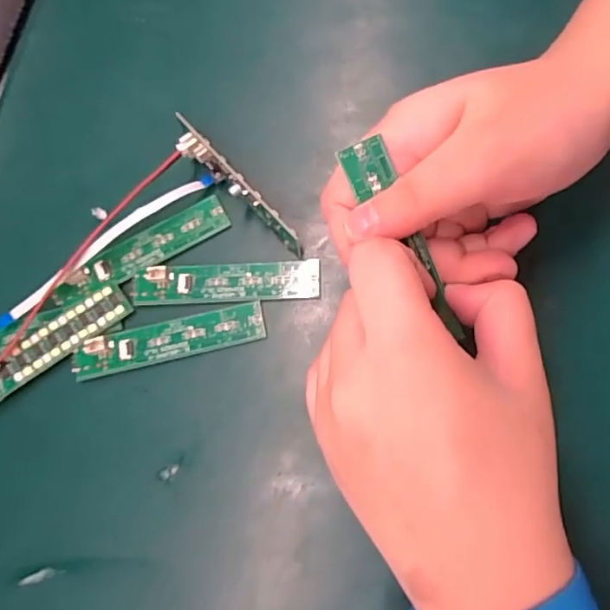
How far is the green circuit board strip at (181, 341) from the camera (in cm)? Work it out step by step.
Endpoints: (71, 363), (264, 318)
Physical span ≈ 8.7 cm
Apparent span = √((264 - 71)² + (363 - 318)²) = 198 px
Focal length ≈ 560 px
Depth = focal length · physical span / apparent span = 560 · 8.7 / 198 = 24.6 cm
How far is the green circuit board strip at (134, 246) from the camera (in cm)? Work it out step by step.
Endpoints: (51, 299), (223, 208)
Physical span ≈ 9.0 cm
Apparent span = √((223 - 51)² + (299 - 208)²) = 195 px
Depth = focal length · physical span / apparent span = 560 · 9.0 / 195 = 25.8 cm
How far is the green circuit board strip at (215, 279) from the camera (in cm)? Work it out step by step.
Endpoints: (131, 286), (321, 278)
Physical span ≈ 8.5 cm
Apparent span = √((321 - 131)² + (286 - 278)²) = 190 px
Depth = focal length · physical span / apparent span = 560 · 8.5 / 190 = 25.1 cm
